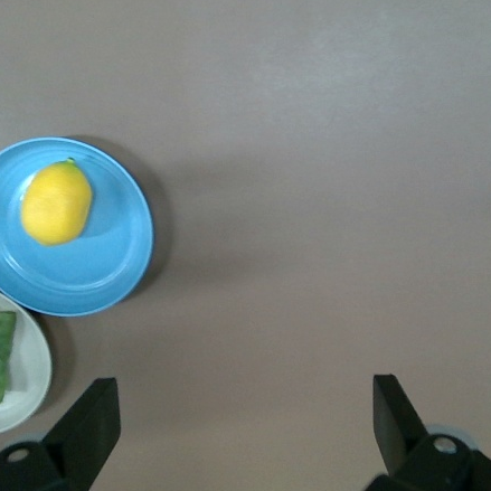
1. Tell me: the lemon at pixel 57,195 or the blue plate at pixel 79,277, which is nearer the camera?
The lemon.
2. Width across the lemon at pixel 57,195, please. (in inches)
About 2.8 inches.
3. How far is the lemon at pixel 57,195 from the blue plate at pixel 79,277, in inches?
About 4.3 inches.
